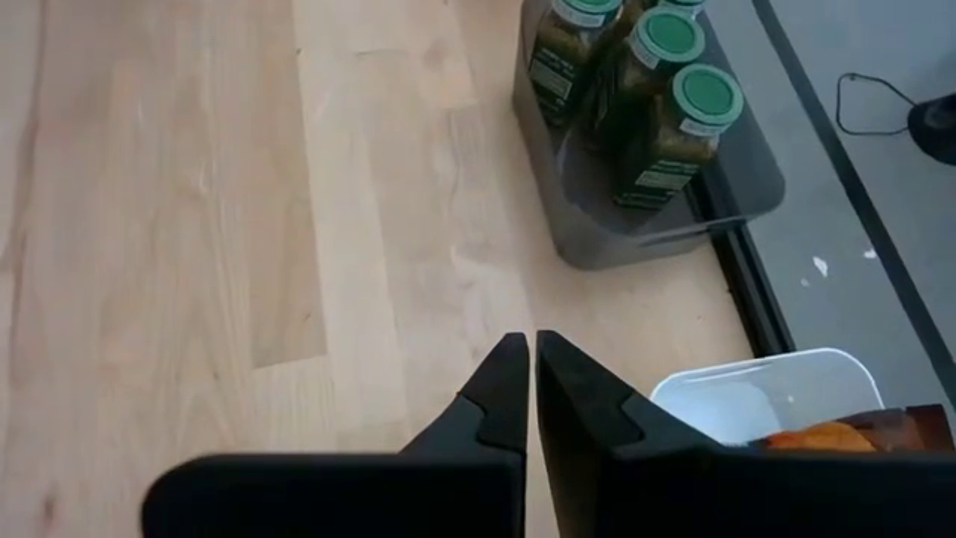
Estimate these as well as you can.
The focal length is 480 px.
Find the green-lidded jar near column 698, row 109 in the camera frame (x right, y down, z forward) and report its coordinates in cm. -> (12.8, -9.5, 28.2)
Please state where the orange-brown taco-mix packet is relative to the camera as three numbers (x, y, z) in cm, using axes x right, y down, z forward. -> (20.7, 7.5, 22.9)
